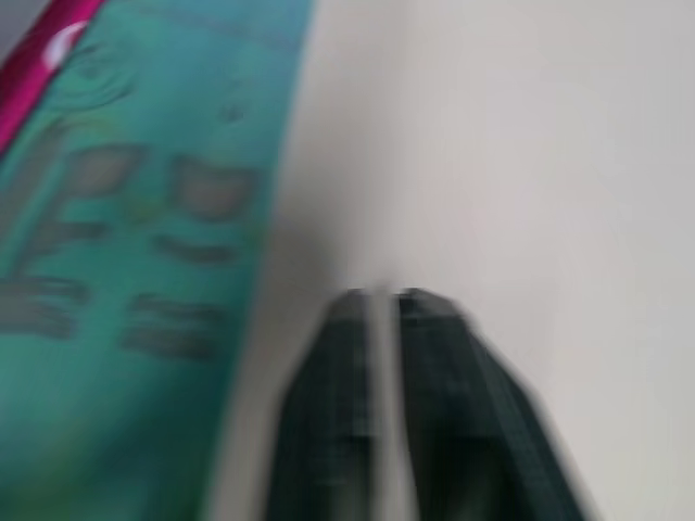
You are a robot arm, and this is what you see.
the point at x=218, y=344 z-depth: 9.1 cm.
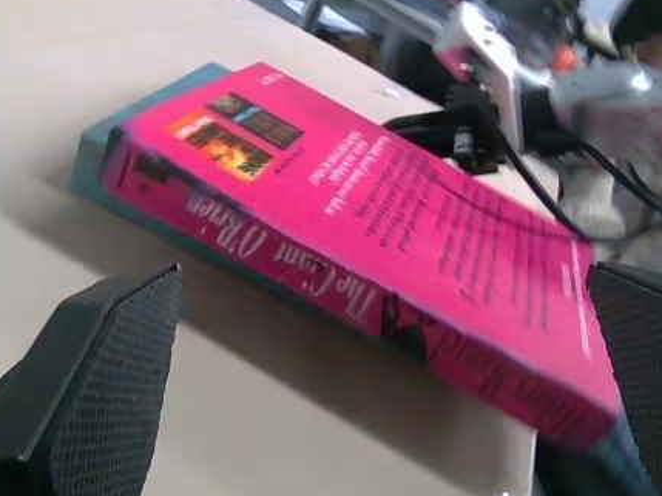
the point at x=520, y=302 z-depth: 29.8 cm.
